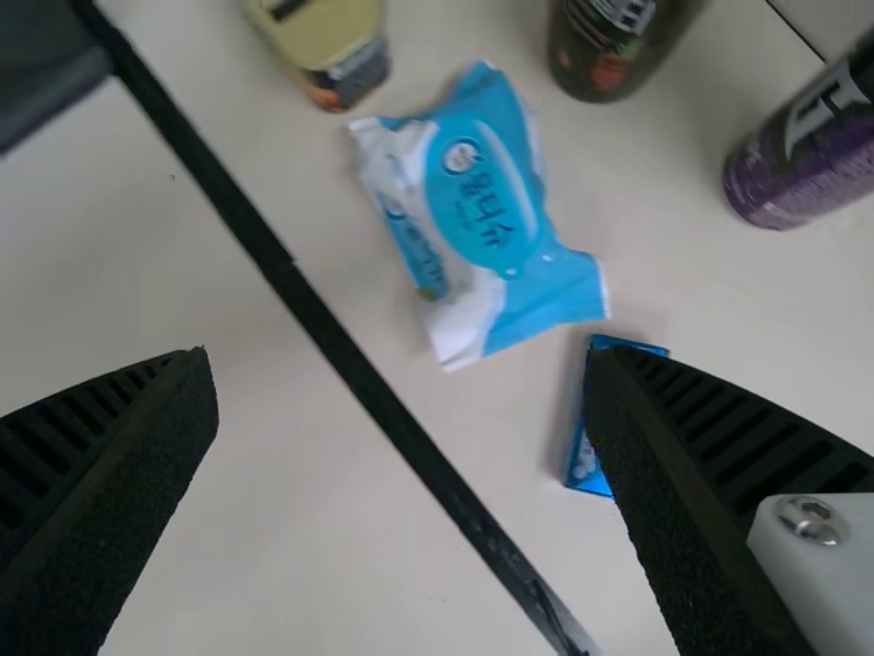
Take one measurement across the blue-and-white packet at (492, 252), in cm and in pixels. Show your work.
Actual size: about 12.1 cm
Opposite edges: (433, 110), (528, 336)
Apparent size = sqrt((528 - 433)^2 + (336 - 110)^2) = 245 px
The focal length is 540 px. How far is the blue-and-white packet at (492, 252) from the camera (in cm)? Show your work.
Distance = focal length * actual size / apparent size = 540 * 12.1 / 245 = 26.7 cm
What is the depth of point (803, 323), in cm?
28.2
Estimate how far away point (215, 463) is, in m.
0.285
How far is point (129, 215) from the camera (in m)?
0.301
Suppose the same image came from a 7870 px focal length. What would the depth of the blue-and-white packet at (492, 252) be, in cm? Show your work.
Distance = focal length * actual size / apparent size = 7870 * 12.1 / 245 = 388.7 cm
